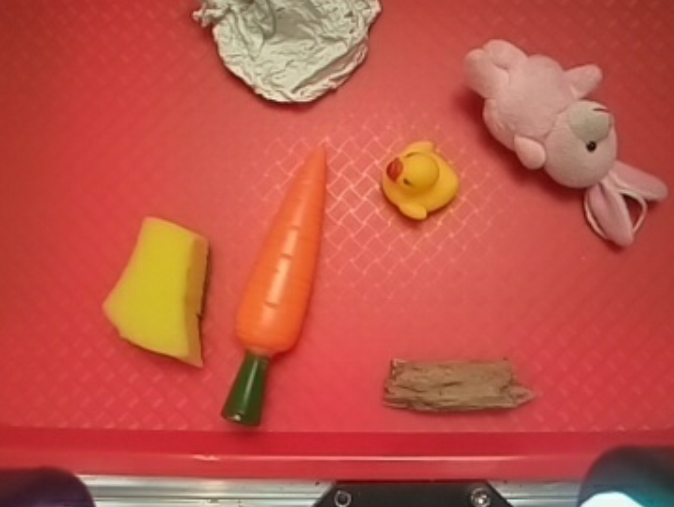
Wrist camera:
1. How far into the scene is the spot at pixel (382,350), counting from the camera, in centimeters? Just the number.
30.6
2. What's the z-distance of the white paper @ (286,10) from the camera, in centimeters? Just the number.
31.1
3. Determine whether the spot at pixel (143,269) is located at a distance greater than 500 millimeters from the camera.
Nope.
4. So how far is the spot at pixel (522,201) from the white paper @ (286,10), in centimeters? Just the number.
15.3
